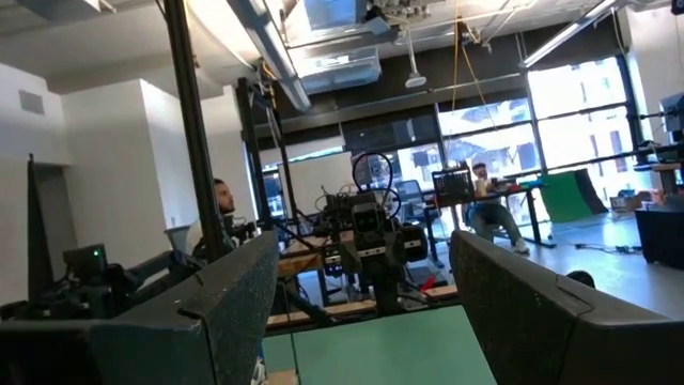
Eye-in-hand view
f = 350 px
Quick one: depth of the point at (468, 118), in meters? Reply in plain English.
The point at (468, 118) is at a depth of 4.452 m.

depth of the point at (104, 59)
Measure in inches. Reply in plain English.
The point at (104, 59) has a depth from the camera of 124.9 in.

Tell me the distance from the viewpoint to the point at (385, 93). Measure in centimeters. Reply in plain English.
From the viewpoint of this photo, the point at (385, 93) is 452.9 cm away.

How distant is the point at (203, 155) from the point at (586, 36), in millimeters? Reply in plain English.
Going straight from the point at (586, 36) to the point at (203, 155) covers 5223 mm.

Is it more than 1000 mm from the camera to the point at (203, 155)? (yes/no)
no

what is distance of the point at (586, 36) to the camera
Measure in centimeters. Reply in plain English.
The point at (586, 36) lies at roughly 427.7 cm from the camera.

